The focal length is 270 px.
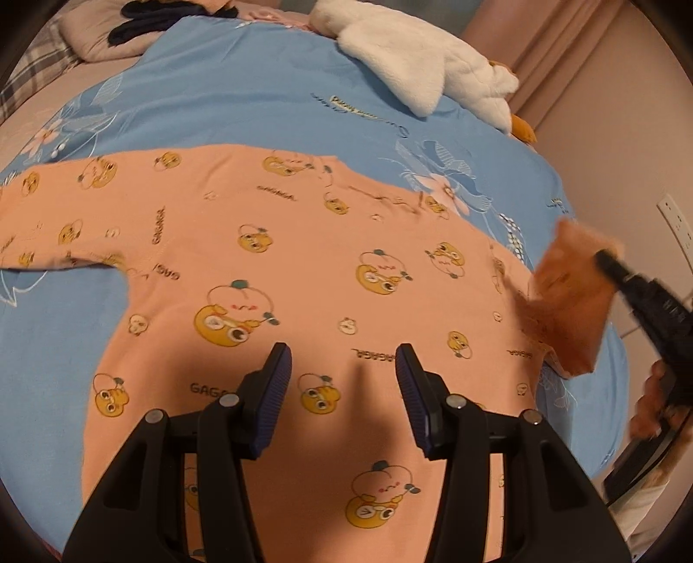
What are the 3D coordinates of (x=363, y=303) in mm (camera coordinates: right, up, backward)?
(11, -14, -185)

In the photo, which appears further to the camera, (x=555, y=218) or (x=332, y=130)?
(x=555, y=218)

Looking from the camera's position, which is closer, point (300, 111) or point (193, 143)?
point (193, 143)

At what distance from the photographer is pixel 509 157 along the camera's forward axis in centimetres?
48.2

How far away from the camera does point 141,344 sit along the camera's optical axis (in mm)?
110

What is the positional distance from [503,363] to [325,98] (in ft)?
1.413

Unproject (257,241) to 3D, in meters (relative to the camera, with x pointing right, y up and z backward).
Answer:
(-0.063, 0.029, -0.177)

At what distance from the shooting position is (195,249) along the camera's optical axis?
0.154 metres

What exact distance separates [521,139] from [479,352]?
85.0 centimetres

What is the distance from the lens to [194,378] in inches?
4.58

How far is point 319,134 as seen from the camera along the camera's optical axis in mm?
288

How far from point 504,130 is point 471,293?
601 mm

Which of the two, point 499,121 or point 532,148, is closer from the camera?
point 499,121

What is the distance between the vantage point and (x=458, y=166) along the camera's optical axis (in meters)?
0.388

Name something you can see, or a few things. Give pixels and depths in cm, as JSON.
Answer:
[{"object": "blue bedsheet", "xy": [243, 87], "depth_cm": 28.4}]

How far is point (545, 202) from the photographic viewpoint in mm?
495

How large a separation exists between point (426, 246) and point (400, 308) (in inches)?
3.24

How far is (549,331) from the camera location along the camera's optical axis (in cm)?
25.0
